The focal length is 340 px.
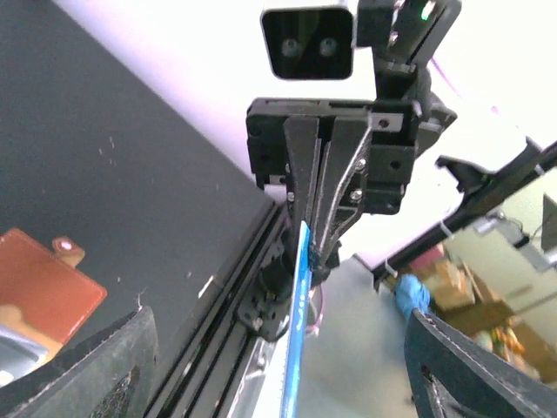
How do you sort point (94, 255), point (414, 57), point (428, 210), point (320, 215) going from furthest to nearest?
1. point (428, 210)
2. point (94, 255)
3. point (414, 57)
4. point (320, 215)

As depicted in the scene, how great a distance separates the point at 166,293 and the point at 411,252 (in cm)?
58.3

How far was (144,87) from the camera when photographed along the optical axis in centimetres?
70.6

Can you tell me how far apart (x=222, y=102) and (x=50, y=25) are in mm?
342

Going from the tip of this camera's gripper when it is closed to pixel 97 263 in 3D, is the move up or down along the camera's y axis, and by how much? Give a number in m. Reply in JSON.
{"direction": "down", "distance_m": 0.027}

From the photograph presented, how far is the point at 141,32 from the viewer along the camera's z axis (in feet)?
2.44

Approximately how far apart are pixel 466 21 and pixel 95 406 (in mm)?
745

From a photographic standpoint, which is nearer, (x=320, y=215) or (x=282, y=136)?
(x=320, y=215)

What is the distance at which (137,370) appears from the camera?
84 mm

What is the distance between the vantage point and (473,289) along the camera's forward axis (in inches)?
117.57

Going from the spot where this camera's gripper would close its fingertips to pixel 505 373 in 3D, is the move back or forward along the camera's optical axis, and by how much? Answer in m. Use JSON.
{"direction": "back", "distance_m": 0.035}

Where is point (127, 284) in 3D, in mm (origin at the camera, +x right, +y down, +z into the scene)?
(-180, 86, 405)

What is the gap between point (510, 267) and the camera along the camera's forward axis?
291.5 cm

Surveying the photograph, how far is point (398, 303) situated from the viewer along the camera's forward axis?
32.61 inches

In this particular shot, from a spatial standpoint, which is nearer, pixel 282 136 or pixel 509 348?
pixel 282 136

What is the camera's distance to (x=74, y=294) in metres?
0.32

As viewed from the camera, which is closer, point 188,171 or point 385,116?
point 385,116

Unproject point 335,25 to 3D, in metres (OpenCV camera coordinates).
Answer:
(0.025, -0.083, 0.152)

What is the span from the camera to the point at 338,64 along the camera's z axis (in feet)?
0.56

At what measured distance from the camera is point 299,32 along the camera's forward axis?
0.513ft

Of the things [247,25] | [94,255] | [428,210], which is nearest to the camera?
[94,255]

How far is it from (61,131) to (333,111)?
45.7cm

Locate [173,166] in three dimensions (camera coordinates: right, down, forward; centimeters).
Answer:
(-18.6, -7.9, 60.4)

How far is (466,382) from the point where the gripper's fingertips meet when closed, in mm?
47

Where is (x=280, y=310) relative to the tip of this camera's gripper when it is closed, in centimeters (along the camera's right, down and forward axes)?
(0.2, 12.1, 43.8)

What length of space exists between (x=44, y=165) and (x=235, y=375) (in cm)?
35.7

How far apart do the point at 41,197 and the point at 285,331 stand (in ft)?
1.21
